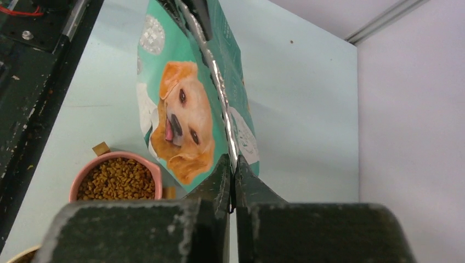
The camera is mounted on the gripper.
For the next grasp on the bag at x=197, y=125, shift left or shift right?
My answer: left.
How far ahead of your fingertips is the bag at x=197, y=125, counting only the way the gripper faces? Give it in centimeters.
Looks like 4.8 cm.
Is the pink bowl at x=152, y=167 right of the gripper or left of it?
The answer is left.
Determine if the end effector, advanced 6 cm along its pointing direction, would still be short of the pink bowl at x=152, y=167. Return a boolean.
True
